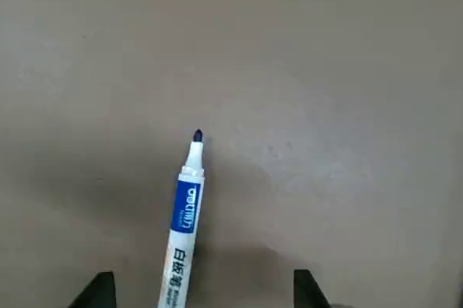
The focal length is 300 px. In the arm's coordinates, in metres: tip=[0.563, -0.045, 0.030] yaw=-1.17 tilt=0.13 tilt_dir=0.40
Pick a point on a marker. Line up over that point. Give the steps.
Marker: pixel (181, 228)
Spot straight below the gripper: (209, 259)
Gap right in the image ≈ -0.015 m
Gap up in the image ≈ 0.021 m
Image right, in the arm's axes = (cos(yaw), sin(yaw)) = (cos(-1.17), sin(-1.17)) = (0.390, -0.921)
Image up, in the arm's axes = (-sin(yaw), cos(yaw)) = (0.921, 0.390)
Move = gap right × image right + gap up × image up = -0.015 × (0.390, -0.921) + 0.021 × (0.921, 0.390) = (0.013, 0.022) m
Target = tip + move = (0.563, -0.045) + (0.013, 0.022) = (0.576, -0.023) m
Distance to move = √(0.013² + 0.022²) = 0.026 m
Lined up before the move (within 0.02 m)? 0.026 ≥ 0.02, so no
